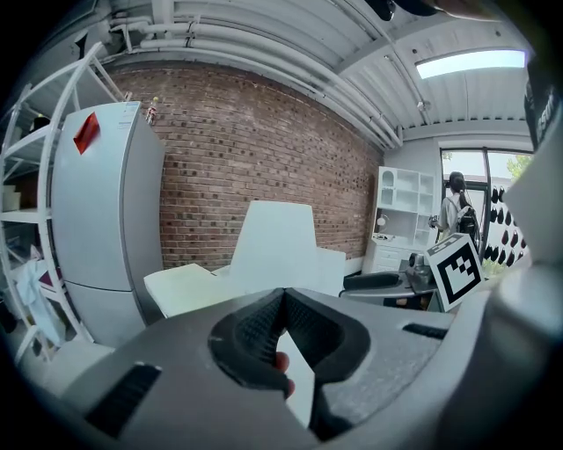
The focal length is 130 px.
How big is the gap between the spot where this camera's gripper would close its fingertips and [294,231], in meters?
0.16

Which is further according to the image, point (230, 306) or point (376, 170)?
point (376, 170)

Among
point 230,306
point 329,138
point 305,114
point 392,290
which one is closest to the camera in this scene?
point 230,306

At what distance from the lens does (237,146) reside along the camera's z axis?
103.9cm

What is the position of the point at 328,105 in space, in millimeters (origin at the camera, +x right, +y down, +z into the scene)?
(618, -1571, 1370)

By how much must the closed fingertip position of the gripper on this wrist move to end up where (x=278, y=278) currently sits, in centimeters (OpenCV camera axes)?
(-1.5, 4.7, 12.3)

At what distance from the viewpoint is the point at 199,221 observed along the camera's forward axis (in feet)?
3.28

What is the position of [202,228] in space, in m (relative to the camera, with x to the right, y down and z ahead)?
(-0.666, 0.045, 1.021)

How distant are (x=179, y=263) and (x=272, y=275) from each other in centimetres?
115.6

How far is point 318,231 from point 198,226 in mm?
1314

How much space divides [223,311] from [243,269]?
0.649ft

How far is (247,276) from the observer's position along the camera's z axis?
0.805ft

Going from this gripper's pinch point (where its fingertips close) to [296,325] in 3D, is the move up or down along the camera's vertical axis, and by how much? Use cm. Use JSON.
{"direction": "down", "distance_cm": 2.2}

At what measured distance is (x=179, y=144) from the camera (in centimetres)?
82.0

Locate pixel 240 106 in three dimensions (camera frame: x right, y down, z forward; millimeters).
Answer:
(-386, -1094, 973)

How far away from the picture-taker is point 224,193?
1064mm

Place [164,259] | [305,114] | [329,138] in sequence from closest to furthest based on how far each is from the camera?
[164,259] → [305,114] → [329,138]

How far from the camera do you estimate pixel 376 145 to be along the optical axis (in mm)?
2095

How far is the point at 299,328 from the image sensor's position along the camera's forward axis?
81 mm

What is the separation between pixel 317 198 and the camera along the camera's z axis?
5.017 feet

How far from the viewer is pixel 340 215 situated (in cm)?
178.1

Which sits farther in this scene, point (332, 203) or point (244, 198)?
point (332, 203)

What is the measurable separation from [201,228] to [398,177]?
8.727 ft

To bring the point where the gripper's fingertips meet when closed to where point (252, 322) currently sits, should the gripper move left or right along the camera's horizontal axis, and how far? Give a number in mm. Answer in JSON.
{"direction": "left", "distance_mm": 25}

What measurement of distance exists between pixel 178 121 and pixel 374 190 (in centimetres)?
294.1

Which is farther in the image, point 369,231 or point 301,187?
point 369,231

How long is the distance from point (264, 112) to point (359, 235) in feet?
7.29
